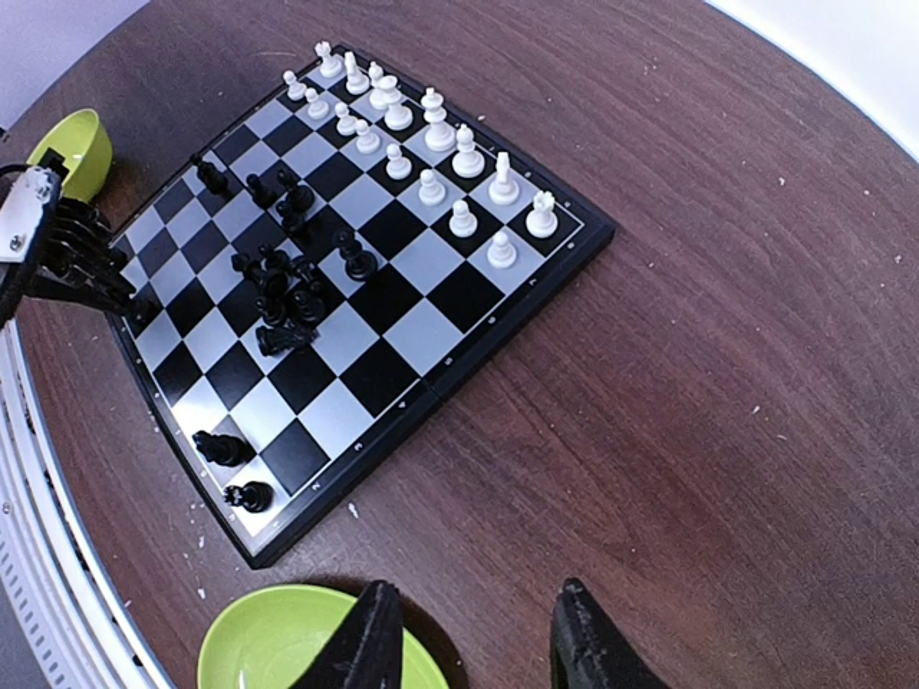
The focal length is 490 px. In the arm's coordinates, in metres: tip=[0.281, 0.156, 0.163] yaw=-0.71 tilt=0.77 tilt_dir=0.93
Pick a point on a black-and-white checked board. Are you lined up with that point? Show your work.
Black-and-white checked board: at (323, 409)
Where the gripper would land, going straight down: (495, 550)
Offset right in the picture ~ -0.088 m
Offset up in the picture ~ 0.073 m
Picture right, in the arm's axes = (cos(yaw), sin(yaw)) = (cos(-0.71), sin(-0.71)) = (0.758, -0.652)
Picture up, in the arm's axes = (-sin(yaw), cos(yaw)) = (0.652, 0.758)
Move = offset right * picture right + offset up * picture up = -0.088 * (0.758, -0.652) + 0.073 * (0.652, 0.758) = (-0.019, 0.113) m
New position = tip + move = (0.281, 0.156) + (-0.019, 0.113) = (0.262, 0.269) m
Distance to move = sqrt((-0.019)**2 + 0.113**2) = 0.115 m
Lined up (within 0.02 m)? 0.115 >= 0.02, so no
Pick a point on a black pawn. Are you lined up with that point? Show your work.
Black pawn: at (359, 259)
Where the gripper would land, going straight down: (495, 550)
Offset right in the picture ~ -0.070 m
Offset up in the picture ~ 0.157 m
Picture right, in the arm's axes = (cos(yaw), sin(yaw)) = (cos(-0.71), sin(-0.71)) = (0.758, -0.652)
Picture up, in the arm's axes = (-sin(yaw), cos(yaw)) = (0.652, 0.758)
Move = offset right * picture right + offset up * picture up = -0.070 * (0.758, -0.652) + 0.157 * (0.652, 0.758) = (0.049, 0.165) m
New position = tip + move = (0.281, 0.156) + (0.049, 0.165) = (0.330, 0.321) m
Distance to move = sqrt(0.049**2 + 0.165**2) = 0.172 m
Lined up (within 0.02 m)? 0.172 >= 0.02, so no
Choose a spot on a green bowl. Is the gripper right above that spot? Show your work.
Green bowl: at (273, 632)
Where the gripper would land, going straight down: (495, 550)
Offset right in the picture ~ -0.122 m
Offset up in the picture ~ -0.052 m
Picture right, in the arm's axes = (cos(yaw), sin(yaw)) = (cos(-0.71), sin(-0.71)) = (0.758, -0.652)
Picture up, in the arm's axes = (-sin(yaw), cos(yaw)) = (0.652, 0.758)
Move = offset right * picture right + offset up * picture up = -0.122 * (0.758, -0.652) + (-0.052) * (0.652, 0.758) = (-0.126, 0.040) m
New position = tip + move = (0.281, 0.156) + (-0.126, 0.040) = (0.155, 0.196) m
Distance to move = sqrt((-0.126)**2 + 0.040**2) = 0.132 m
Lined up (within 0.02 m)? 0.132 >= 0.02, so no
